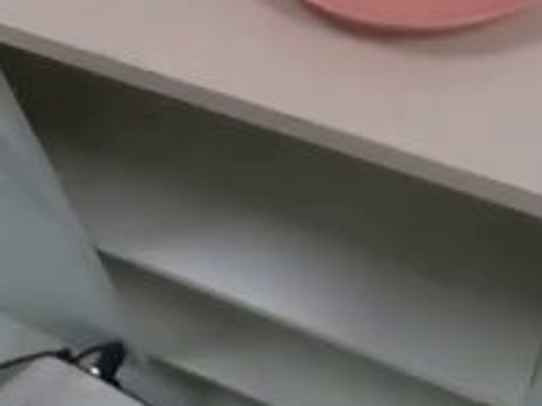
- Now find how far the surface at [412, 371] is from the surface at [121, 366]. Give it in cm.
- About 53.4 cm
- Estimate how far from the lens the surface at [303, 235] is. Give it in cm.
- About 74.8 cm
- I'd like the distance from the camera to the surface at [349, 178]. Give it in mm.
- About 765 mm
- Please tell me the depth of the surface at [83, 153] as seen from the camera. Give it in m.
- About 0.805 m
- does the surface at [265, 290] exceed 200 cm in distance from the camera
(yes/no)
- No
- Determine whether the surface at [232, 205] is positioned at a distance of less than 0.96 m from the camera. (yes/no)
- Yes
